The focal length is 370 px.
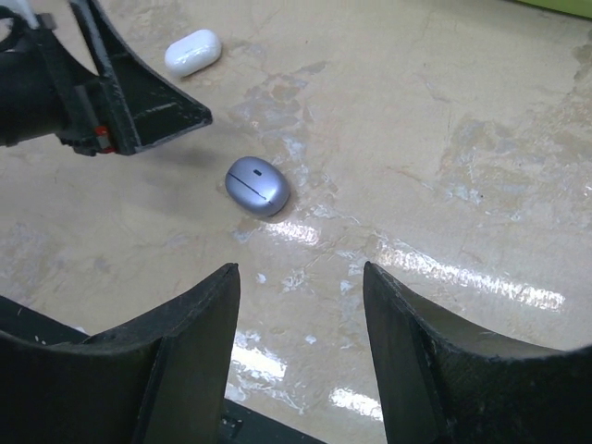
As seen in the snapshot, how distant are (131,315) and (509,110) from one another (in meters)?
0.399

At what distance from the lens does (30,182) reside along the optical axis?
1.446ft

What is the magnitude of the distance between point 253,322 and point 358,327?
9.3cm

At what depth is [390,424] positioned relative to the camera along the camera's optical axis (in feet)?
0.332

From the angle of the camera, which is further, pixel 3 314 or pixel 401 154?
pixel 3 314

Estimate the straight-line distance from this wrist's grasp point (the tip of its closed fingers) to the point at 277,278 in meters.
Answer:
0.183

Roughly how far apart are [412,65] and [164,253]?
1.005ft

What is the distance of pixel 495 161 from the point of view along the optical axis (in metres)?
0.305

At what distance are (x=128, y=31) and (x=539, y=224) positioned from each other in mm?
515

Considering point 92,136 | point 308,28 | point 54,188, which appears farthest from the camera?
point 54,188

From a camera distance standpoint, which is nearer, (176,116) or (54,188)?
(176,116)

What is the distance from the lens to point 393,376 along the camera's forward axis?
9.8cm

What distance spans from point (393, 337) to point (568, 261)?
0.817ft

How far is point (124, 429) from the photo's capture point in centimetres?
6.1

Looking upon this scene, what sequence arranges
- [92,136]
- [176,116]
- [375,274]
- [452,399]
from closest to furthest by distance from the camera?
[452,399], [375,274], [92,136], [176,116]

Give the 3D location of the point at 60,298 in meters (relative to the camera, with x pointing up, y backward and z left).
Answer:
(-0.076, -0.386, 0.261)

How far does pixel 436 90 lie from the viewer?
0.335 metres

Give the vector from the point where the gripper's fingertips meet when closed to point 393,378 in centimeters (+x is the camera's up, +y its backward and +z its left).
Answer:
(-2.3, 5.1, -2.6)

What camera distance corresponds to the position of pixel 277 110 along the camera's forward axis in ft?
1.227

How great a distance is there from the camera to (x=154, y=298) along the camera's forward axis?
1.169ft

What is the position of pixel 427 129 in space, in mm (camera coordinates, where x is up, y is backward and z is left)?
(89, -328, -112)

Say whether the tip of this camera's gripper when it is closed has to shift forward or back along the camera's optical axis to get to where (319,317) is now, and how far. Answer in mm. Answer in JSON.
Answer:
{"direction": "forward", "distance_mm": 161}

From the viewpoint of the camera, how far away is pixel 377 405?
0.282 meters

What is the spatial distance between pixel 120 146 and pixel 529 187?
0.316 meters

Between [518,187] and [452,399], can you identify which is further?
[518,187]

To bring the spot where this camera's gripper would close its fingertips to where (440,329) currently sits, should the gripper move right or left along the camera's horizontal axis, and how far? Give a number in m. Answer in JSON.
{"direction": "right", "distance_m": 0.032}

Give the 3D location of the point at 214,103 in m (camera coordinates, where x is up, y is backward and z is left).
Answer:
(0.137, -0.398, 0.098)
